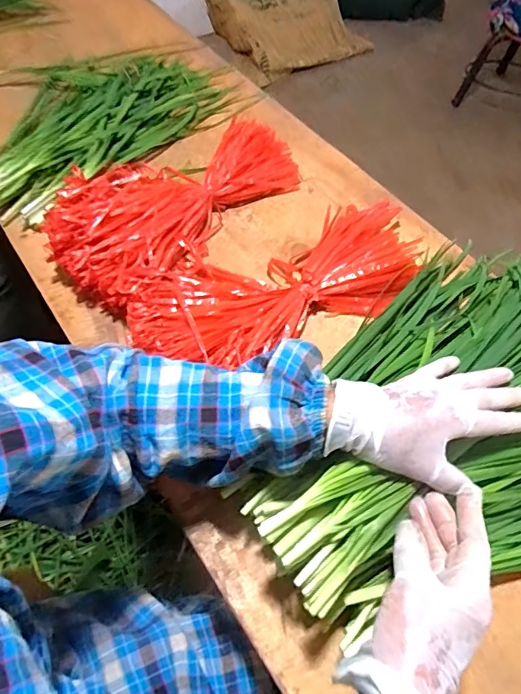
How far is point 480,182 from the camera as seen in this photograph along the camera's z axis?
1.449 m

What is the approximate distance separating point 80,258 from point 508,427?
43.8cm

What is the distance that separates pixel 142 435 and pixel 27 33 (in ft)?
2.846

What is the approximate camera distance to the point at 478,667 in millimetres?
366

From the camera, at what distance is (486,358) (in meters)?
0.409

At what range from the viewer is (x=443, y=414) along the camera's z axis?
0.339 m

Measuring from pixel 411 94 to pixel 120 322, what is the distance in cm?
163.3

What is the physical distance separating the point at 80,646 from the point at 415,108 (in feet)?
5.931

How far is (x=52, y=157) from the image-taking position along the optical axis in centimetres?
63.7

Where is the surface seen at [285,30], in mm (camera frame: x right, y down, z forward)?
(100, -1248, 1828)

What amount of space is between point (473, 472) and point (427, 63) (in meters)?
1.882

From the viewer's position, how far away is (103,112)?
2.263ft

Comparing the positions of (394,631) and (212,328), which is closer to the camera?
(394,631)

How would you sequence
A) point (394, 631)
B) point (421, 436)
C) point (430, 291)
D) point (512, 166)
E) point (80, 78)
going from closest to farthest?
1. point (394, 631)
2. point (421, 436)
3. point (430, 291)
4. point (80, 78)
5. point (512, 166)

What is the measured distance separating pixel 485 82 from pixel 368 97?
0.535 metres

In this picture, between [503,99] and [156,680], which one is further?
[503,99]

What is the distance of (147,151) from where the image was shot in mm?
675

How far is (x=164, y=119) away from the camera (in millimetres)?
717

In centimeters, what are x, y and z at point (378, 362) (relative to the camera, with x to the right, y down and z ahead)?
(11.8, 1.5, 46.6)

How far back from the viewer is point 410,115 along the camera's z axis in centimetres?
160.9

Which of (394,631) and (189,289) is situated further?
(189,289)

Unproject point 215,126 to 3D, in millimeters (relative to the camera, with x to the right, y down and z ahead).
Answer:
(-68, -340, 726)

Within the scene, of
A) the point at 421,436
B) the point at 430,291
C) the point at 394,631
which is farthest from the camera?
the point at 430,291
